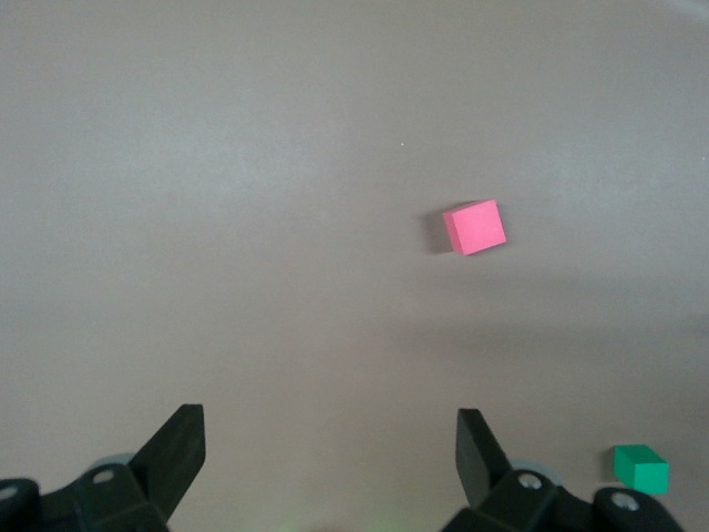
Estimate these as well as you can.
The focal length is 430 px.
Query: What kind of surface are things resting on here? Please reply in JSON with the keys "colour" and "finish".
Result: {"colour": "grey-beige", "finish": "smooth with a slight sheen"}
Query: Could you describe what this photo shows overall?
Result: Two small blocks, one pink and one green, sit apart on a plain greyish surface. The black fingers of a gripper reach in from the bottom left and bottom right. Most of the surface is empty, with soft light and shadows across it.
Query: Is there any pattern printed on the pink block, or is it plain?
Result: Plain, with no visible pattern
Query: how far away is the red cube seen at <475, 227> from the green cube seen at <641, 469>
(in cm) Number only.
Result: 44.5
